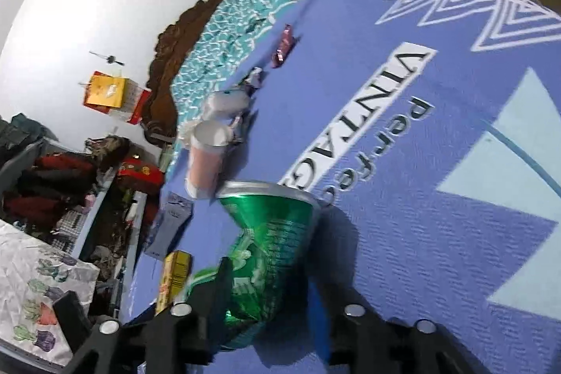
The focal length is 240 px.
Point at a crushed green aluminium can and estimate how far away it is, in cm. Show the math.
Pixel: (276, 216)
Edge pixels: (267, 182), (273, 317)
Size in the image = sqrt((273 - 267)**2 + (317 - 182)**2) = 135 px
Physical size ~ 7.0 cm
Depth = focal length * physical size / size in the image = 240 * 7.0 / 135 = 12.4 cm
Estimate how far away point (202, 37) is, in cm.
165.2
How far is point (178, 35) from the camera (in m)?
1.694
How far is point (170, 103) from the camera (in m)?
2.029
